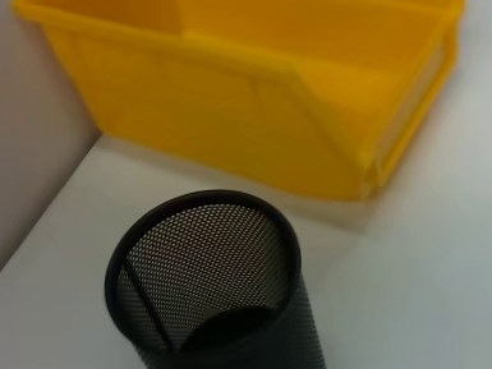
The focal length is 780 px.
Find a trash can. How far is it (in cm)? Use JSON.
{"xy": [206, 294], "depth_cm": 40.2}
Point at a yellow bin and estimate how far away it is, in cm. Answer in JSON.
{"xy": [260, 33], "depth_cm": 54.7}
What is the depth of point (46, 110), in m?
0.496
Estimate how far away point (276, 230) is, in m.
0.338
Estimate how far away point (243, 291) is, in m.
0.406
